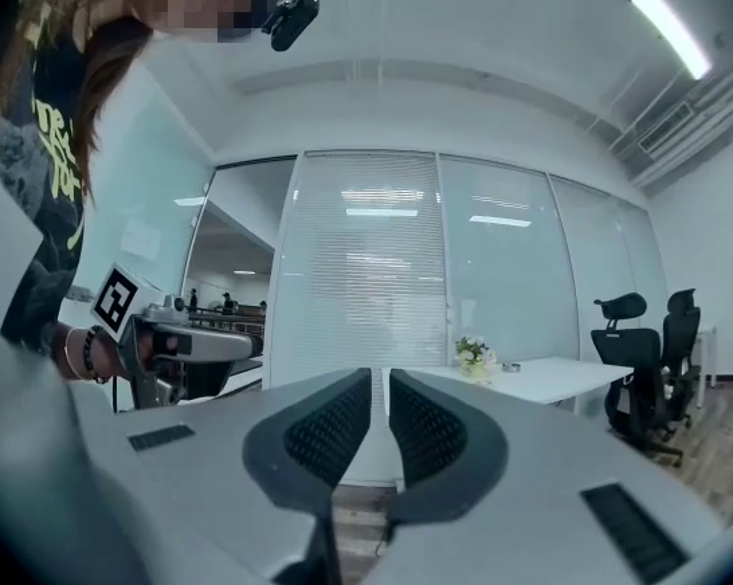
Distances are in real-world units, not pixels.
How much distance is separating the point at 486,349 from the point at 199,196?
2393 mm

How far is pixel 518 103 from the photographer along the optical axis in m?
1.37

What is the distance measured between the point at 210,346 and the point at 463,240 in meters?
1.40

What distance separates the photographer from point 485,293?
3.867ft

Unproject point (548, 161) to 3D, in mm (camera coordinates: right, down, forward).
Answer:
(1723, -1210, 1246)

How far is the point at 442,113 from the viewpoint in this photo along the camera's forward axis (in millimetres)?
1394

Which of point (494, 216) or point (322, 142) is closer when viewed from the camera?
point (494, 216)

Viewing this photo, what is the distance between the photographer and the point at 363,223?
1311 mm

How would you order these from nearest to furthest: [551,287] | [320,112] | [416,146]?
[551,287], [416,146], [320,112]

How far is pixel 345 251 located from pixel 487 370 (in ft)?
3.54

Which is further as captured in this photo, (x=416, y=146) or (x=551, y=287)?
(x=416, y=146)

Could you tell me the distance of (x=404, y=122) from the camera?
4.590 feet

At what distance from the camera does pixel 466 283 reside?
119.8 cm

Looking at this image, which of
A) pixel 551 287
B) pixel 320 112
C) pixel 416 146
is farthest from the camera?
pixel 320 112

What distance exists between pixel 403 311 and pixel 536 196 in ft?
4.90

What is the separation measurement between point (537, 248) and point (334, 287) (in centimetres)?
149.2

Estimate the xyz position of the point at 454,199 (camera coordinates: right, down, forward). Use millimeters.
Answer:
(638, -674, 1292)

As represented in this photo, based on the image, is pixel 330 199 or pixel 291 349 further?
pixel 330 199

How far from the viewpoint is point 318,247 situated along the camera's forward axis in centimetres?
130.1

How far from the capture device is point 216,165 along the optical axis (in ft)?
4.80

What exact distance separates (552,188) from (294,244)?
2.21m

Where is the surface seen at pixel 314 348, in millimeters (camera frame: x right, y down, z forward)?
(-311, 338, 1197)

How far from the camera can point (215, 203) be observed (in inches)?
63.25
